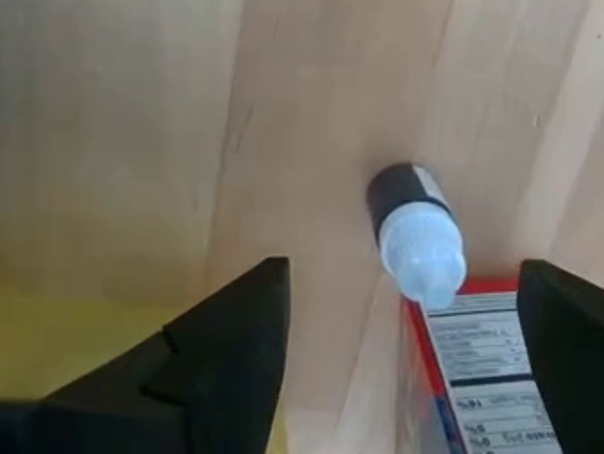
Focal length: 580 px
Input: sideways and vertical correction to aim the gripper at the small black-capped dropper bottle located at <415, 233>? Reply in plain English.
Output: 0.2 cm to the right and 0.4 cm up.
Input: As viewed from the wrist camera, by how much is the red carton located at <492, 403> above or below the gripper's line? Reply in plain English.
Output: Move 2.7 cm down.
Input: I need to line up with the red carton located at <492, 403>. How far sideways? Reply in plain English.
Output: It comes to 1.7 cm to the right.
